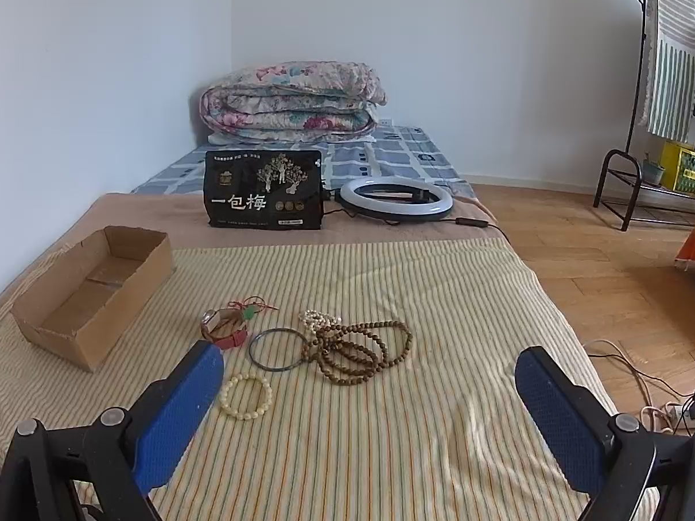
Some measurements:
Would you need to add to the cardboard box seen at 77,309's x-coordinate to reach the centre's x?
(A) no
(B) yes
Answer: B
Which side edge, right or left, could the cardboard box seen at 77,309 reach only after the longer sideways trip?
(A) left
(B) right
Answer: B
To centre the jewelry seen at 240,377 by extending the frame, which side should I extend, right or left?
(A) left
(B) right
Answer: A
